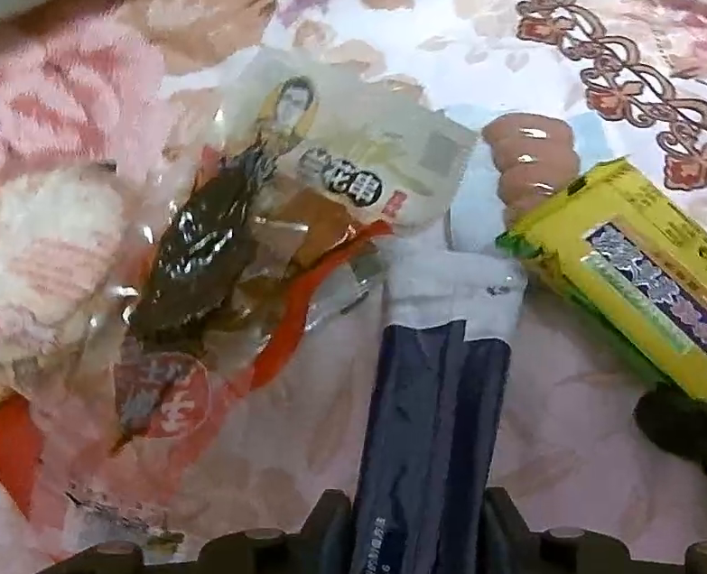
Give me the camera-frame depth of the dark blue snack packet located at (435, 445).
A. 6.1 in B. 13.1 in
A
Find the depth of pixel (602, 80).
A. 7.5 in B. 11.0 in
B
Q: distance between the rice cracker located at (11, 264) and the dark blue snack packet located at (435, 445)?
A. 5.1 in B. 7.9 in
A
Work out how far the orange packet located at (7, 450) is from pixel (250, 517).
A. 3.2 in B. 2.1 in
A
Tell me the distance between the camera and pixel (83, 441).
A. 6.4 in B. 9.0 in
A
